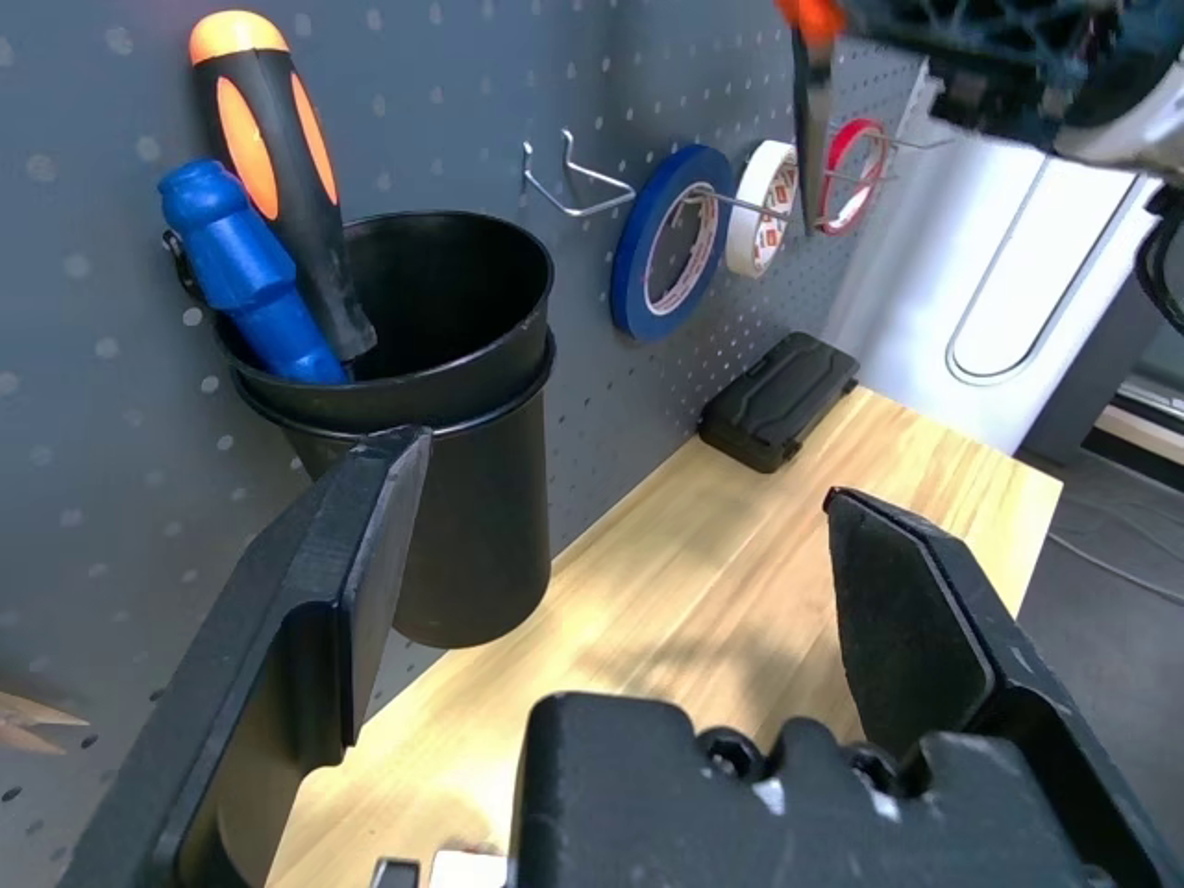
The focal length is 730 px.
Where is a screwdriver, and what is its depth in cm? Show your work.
Position in the image: (252, 97)
Edge pixels: (252, 199), (331, 167)
Span in the image = √((331 − 252)² + (199 − 167)²) = 85 px
Physical span ≈ 2.2 cm
Depth = focal length × physical span / span in the image = 730 × 2.2 / 85 = 18.9 cm
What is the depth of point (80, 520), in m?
0.218
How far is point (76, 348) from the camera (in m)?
0.196
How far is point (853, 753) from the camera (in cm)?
6.6
